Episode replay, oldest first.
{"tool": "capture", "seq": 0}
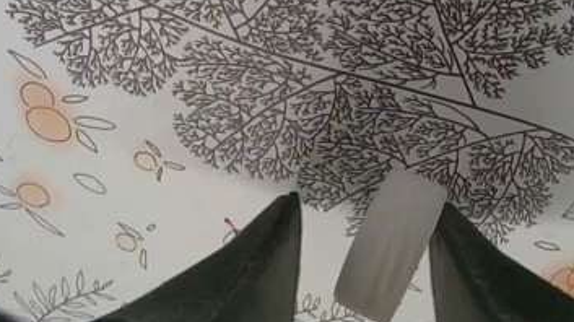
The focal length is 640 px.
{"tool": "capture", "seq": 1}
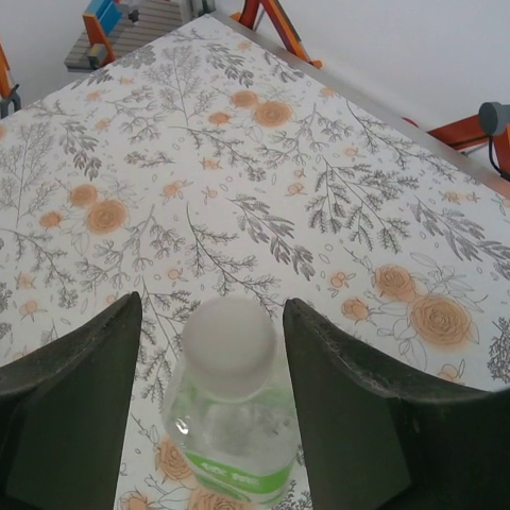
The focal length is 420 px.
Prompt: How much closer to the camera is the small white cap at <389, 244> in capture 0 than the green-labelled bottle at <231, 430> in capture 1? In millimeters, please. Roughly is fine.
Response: 36

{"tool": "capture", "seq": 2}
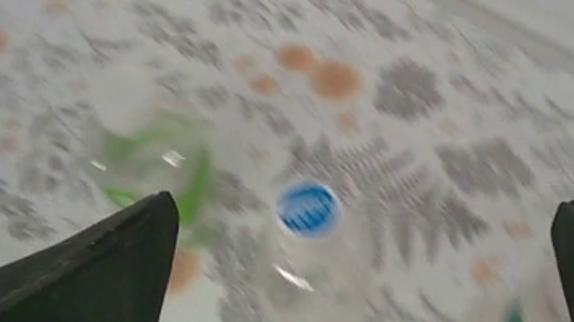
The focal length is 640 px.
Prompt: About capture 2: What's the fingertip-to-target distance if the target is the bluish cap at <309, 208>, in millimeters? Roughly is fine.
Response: 130

